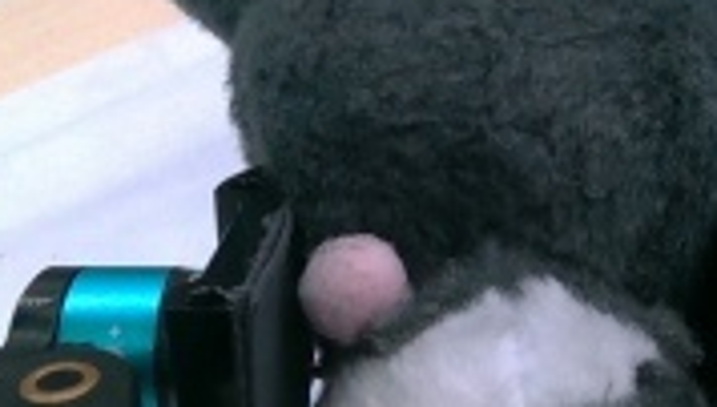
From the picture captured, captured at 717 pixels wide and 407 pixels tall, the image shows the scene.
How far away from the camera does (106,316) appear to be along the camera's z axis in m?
0.081

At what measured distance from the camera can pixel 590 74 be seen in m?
0.075

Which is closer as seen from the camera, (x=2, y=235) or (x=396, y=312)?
(x=396, y=312)

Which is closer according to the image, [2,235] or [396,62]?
[396,62]

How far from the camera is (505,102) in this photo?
0.074m

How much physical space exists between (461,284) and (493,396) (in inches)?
0.40

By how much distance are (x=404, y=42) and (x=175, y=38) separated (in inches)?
10.26

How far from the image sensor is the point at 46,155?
28.9 centimetres

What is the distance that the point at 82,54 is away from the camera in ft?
1.101

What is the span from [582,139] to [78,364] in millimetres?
46

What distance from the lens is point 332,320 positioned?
7.9cm

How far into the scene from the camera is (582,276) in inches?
3.04

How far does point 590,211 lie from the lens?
0.076m

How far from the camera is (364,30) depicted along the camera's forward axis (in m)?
0.078

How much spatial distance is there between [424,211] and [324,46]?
0.68 inches

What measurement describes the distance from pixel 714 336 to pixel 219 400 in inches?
1.94

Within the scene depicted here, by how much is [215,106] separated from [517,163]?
23.6 centimetres

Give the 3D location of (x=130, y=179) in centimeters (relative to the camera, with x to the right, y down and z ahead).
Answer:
(-7.1, -0.8, 28.2)

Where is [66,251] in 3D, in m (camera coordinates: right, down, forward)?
(-0.086, 0.014, 0.265)

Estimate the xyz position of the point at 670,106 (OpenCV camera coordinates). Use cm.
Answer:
(2.8, -0.9, 7.7)
